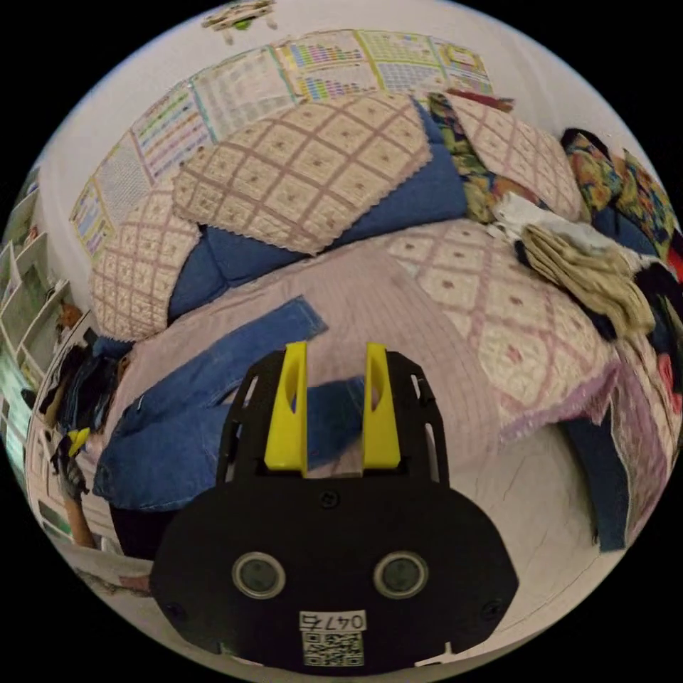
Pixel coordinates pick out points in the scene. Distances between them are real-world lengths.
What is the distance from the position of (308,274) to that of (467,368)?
605mm

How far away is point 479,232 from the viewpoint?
65.7 centimetres

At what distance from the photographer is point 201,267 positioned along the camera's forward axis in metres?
0.766

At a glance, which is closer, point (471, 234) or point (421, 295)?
point (421, 295)

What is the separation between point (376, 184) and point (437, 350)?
683 millimetres

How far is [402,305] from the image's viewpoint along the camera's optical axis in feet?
1.524

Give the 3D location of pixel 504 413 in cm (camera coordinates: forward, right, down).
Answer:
(28.5, 29.5, 12.6)

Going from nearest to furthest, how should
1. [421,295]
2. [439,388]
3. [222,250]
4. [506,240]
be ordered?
1. [439,388]
2. [421,295]
3. [506,240]
4. [222,250]

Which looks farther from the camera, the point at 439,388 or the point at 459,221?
the point at 459,221

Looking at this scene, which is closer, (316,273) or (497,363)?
(497,363)

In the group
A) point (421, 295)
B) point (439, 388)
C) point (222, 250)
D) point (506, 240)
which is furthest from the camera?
point (222, 250)

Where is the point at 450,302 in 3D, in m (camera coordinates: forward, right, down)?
(0.465, 0.272, -0.110)

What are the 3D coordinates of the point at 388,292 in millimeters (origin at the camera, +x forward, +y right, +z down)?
(515, 117, -140)

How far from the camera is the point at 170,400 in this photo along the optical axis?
1.441 ft

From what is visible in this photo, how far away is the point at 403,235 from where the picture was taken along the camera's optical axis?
75.1cm

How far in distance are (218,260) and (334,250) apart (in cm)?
54.6

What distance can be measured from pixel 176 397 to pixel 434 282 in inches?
32.32

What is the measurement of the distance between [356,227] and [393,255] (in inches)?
7.89

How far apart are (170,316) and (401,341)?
3.740 feet

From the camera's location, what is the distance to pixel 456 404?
1.017 ft

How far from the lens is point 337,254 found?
0.756 meters

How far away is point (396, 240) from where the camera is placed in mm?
734

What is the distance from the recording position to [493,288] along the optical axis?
452 millimetres
